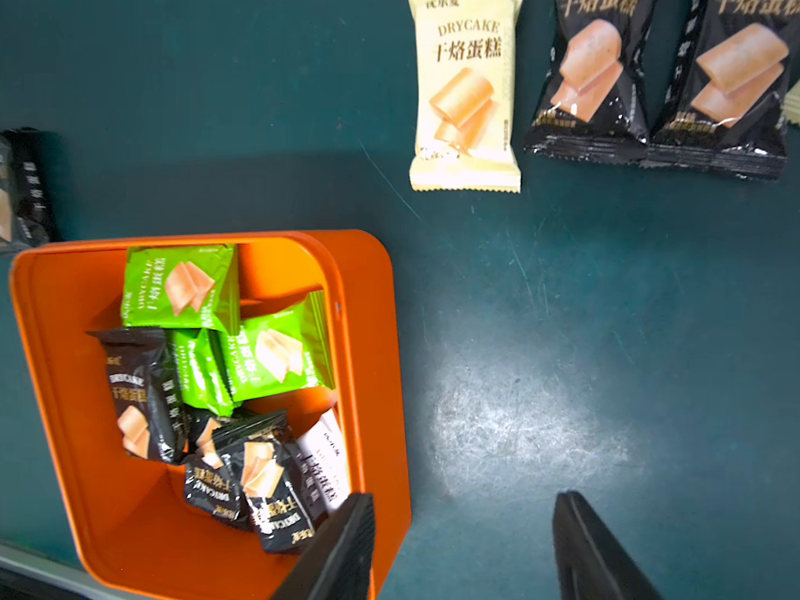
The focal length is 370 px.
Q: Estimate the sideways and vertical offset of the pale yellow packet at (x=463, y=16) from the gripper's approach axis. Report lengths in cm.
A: right 0.6 centimeters / up 12.4 centimeters
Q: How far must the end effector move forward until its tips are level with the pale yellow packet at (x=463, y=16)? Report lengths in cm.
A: about 13.9 centimeters
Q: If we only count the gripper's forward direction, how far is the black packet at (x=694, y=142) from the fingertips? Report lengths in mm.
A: about 104 millimeters
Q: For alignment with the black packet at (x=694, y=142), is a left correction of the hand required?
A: no
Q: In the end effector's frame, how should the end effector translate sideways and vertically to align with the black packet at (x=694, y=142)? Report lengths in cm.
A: right 10.1 centimeters / up 7.8 centimeters
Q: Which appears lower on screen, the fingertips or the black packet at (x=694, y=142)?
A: the fingertips
